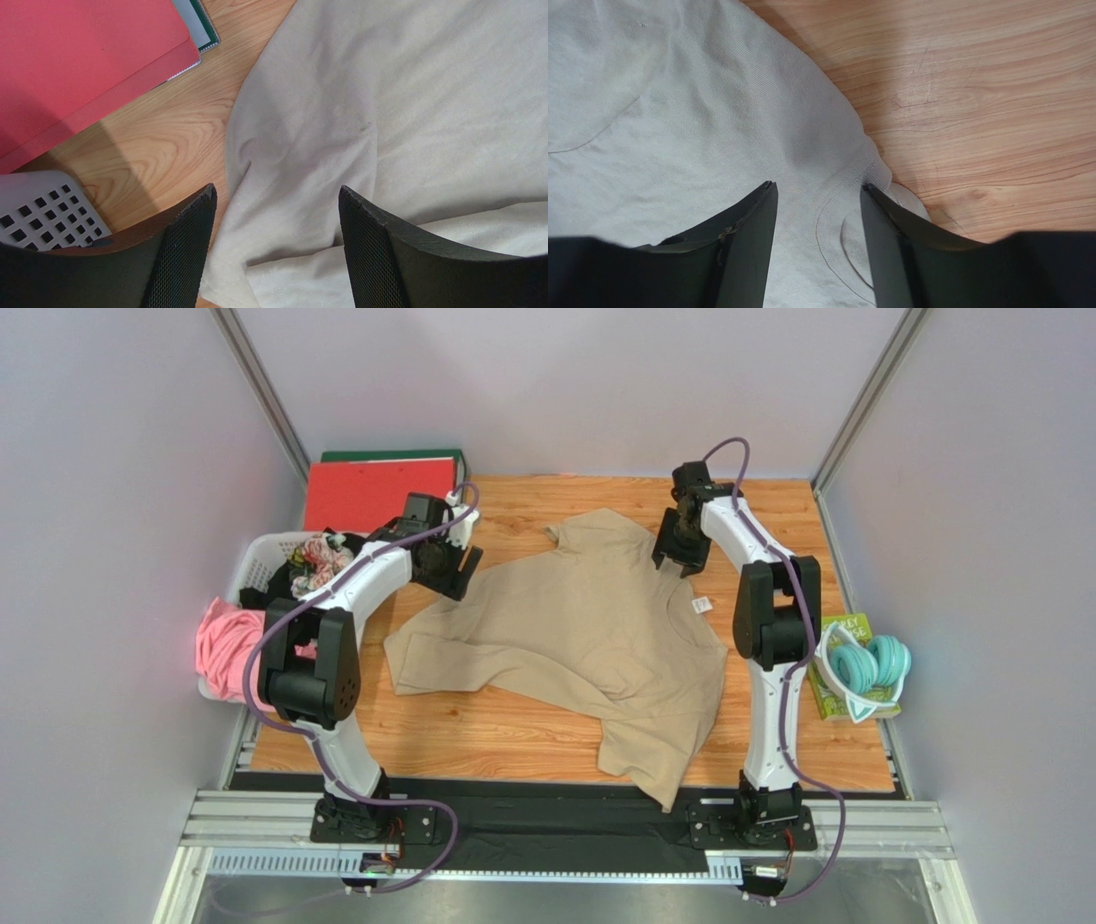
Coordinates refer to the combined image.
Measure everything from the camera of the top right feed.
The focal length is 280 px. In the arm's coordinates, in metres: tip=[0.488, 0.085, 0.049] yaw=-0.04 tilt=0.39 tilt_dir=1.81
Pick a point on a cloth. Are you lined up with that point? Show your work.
Cloth: pixel (676, 96)
Where the gripper would land: (822, 161)
Offset right in the picture: about -0.086 m
Offset up in the picture: about 0.040 m
Picture right, in the arm's axes = (cos(yaw), sin(yaw)) = (cos(-0.04), sin(-0.04)) = (0.999, -0.040)
Picture up, in the arm's axes = (-sin(yaw), cos(yaw)) = (0.040, 0.999)
Move = offset right * picture right + offset up * picture up = -0.086 * (0.999, -0.040) + 0.040 * (0.040, 0.999) = (-0.084, 0.043) m
Goal = tip + move = (0.488, 0.085) + (-0.084, 0.043) = (0.404, 0.128) m
Distance to move = sqrt((-0.084)^2 + 0.043^2) = 0.094 m
Lined up (within 0.02 m)? 0.094 >= 0.02, so no
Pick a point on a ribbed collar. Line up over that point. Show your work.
Ribbed collar: pixel (878, 174)
Where the gripper would land: (822, 161)
Offset right in the picture: about 0.034 m
Offset up in the picture: about -0.008 m
Picture right, in the arm's axes = (cos(yaw), sin(yaw)) = (cos(-0.04), sin(-0.04)) = (0.999, -0.040)
Picture up, in the arm's axes = (-sin(yaw), cos(yaw)) = (0.040, 0.999)
Move = offset right * picture right + offset up * picture up = 0.034 * (0.999, -0.040) + (-0.008) * (0.040, 0.999) = (0.034, -0.009) m
Goal = tip + move = (0.488, 0.085) + (0.034, -0.009) = (0.522, 0.076) m
Distance to move = sqrt(0.034^2 + (-0.009)^2) = 0.035 m
Lined up already (within 0.02 m)? 0.035 >= 0.02, so no
